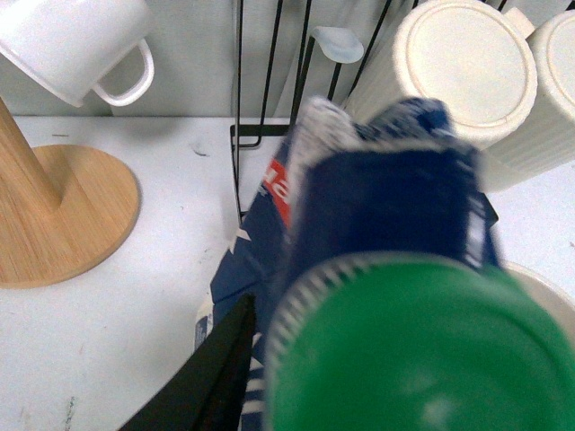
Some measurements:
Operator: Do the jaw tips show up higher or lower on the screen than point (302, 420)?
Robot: higher
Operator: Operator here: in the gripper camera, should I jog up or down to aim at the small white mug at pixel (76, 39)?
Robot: up
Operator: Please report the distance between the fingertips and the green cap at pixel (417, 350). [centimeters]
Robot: approx. 3.9 cm
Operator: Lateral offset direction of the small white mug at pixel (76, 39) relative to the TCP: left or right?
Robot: left
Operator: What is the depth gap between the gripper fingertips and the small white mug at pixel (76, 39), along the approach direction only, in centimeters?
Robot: approx. 11.2 cm
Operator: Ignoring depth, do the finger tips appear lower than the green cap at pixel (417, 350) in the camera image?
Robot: no
